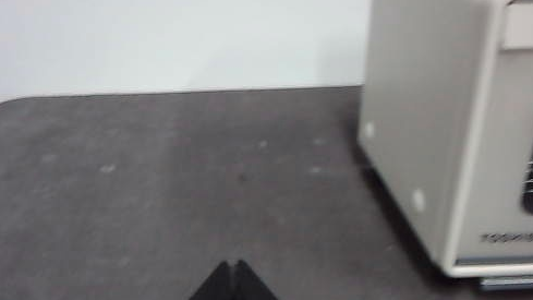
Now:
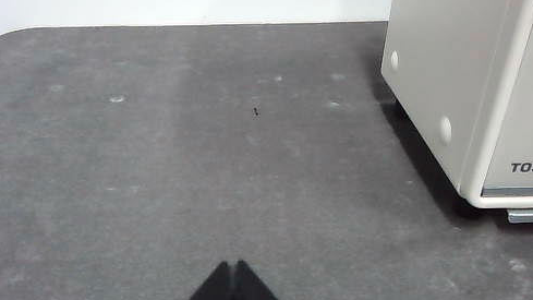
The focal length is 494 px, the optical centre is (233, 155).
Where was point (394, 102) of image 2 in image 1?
[372, 168]
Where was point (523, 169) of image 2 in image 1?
[491, 240]
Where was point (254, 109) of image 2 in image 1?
[240, 176]
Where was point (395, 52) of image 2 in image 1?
[370, 123]
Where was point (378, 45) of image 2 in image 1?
[355, 110]
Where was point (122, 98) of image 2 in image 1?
[113, 167]
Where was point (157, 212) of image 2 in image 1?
[148, 284]
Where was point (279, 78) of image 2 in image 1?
[263, 143]
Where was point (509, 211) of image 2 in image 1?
[482, 279]
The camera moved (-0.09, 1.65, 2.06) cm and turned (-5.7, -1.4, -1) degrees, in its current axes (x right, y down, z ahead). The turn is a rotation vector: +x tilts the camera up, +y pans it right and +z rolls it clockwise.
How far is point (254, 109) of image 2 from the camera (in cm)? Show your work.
In image 1: (240, 176)
Lens distortion: small
With the camera's turn undone = (240, 176) rotated by (5.7, 1.4, 1) degrees = (252, 127)
Shift in y = 127 − 109 = 18 px
Pixels from centre = 127 − 155 = -28 px
Depth = (focal length × move down − pixels from centre × move ahead) / shift = (494 × 1.65 − (-28) × 2.06) / 18 = (815.1 − (-57.68)) / 18 = 872.78 / 18 = 48.5 cm
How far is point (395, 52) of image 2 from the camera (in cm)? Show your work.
In image 1: (370, 123)
Lens distortion: small
With the camera's turn undone = (370, 123) rotated by (5.7, 1.4, 1) degrees = (386, 75)
Shift in y = 75 − 52 = 23 px
Pixels from centre = 75 − 155 = -80 px
Depth = (focal length × move down − pixels from centre × move ahead) / shift = (494 × 1.65 − (-80) × 2.06) / 23 = (815.1 − (-164.8)) / 23 = 979.9 / 23 = 42.6 cm
